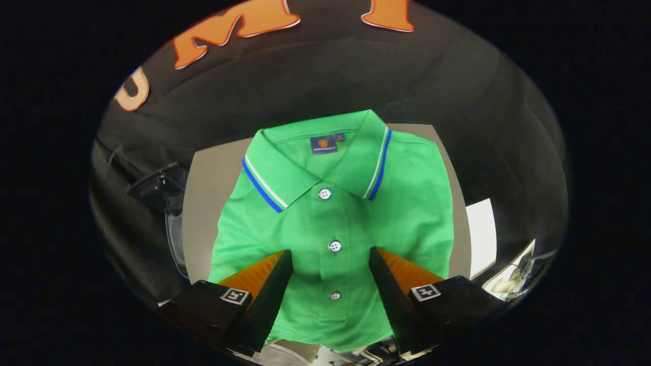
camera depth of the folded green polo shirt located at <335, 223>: 13.9 centimetres
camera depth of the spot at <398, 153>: 18.4 centimetres
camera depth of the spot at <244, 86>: 40.0 centimetres
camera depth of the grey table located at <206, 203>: 18.5 centimetres
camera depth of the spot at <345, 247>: 13.1 centimetres
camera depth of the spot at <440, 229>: 13.6 centimetres
